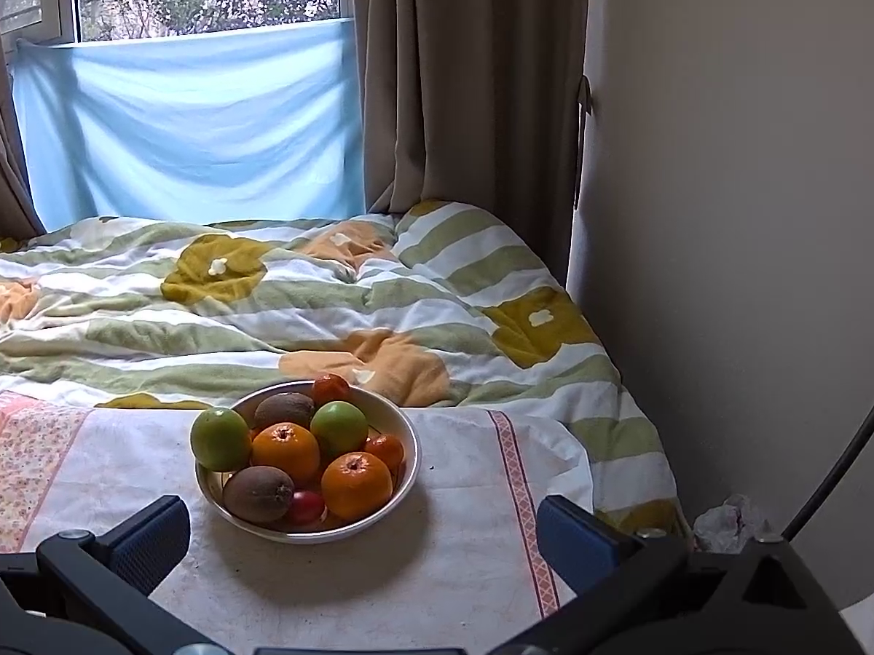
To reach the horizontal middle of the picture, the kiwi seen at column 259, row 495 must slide right.
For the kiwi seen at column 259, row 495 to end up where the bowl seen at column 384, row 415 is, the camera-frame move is 10.1cm right, 5.2cm up and 11.9cm forward.
